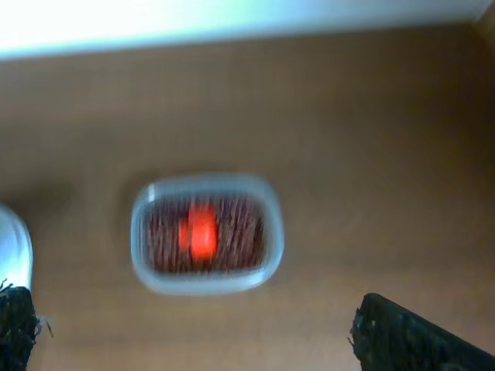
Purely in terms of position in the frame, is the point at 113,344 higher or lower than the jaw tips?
Lower.
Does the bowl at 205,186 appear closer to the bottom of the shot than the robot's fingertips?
No.
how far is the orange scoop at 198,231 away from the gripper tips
About 281 mm.
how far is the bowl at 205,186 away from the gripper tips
About 300 mm.
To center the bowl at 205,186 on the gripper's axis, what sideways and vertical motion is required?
6 mm right and 93 mm down.
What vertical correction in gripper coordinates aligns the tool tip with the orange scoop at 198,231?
132 mm down.
